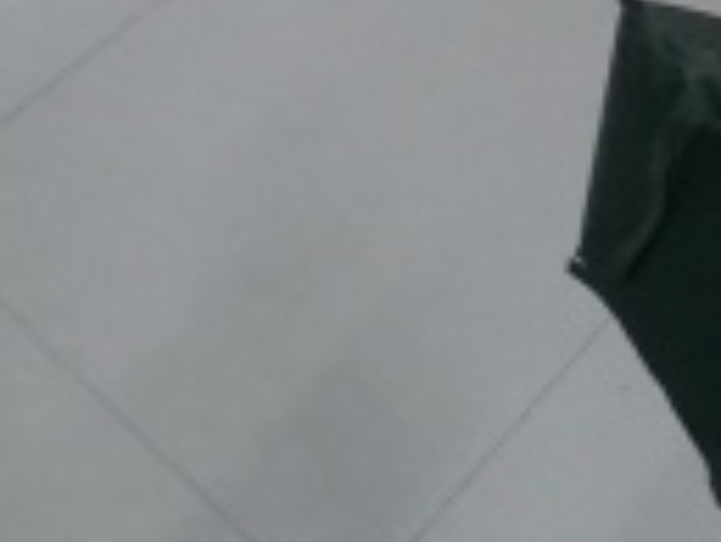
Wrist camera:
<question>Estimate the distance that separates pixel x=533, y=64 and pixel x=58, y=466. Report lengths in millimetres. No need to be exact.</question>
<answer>I get 103 millimeters.</answer>
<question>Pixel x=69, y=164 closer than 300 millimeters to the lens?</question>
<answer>Yes</answer>
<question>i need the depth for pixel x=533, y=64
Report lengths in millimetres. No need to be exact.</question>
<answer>About 208 millimeters.</answer>
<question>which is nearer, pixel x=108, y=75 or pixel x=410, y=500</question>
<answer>Pixel x=410, y=500 is nearer the lens.</answer>
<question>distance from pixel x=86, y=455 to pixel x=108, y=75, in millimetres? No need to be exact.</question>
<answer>Roughly 66 millimeters.</answer>
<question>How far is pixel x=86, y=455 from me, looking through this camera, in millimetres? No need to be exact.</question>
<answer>Estimated at 166 millimeters.</answer>
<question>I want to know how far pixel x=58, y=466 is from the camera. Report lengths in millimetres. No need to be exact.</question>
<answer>The camera is 165 millimeters from pixel x=58, y=466.</answer>
